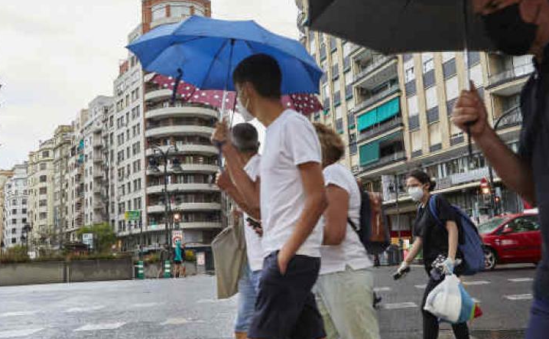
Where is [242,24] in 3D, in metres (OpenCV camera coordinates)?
(-0.22, -0.97, 4.80)

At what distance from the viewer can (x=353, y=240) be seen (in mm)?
3929

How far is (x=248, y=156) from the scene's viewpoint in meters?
4.60

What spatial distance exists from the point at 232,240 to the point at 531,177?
2.77 m

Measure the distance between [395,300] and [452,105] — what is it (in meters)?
29.6

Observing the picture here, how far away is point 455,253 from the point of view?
603 cm

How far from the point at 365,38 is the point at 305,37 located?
6129 cm

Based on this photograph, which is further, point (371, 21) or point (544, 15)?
point (371, 21)

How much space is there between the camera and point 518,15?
2.20m

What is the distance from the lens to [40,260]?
3328 cm

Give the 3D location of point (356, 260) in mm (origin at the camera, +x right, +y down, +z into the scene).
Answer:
(422, 466, 3798)

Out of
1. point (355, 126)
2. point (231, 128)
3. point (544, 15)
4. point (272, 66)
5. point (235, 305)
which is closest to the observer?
point (544, 15)

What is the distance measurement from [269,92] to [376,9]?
695mm

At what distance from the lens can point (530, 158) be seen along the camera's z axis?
89.9 inches

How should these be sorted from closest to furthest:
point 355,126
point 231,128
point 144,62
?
1. point 231,128
2. point 144,62
3. point 355,126

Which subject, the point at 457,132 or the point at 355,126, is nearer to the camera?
the point at 457,132

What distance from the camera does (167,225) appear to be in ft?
164

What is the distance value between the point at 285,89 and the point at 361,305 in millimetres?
2074

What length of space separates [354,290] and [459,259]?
8.73 ft

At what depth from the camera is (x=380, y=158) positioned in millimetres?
50809

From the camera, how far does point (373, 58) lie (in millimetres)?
52643

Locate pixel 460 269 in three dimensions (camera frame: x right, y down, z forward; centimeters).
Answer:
(151, 81, 604)

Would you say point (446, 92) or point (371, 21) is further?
point (446, 92)
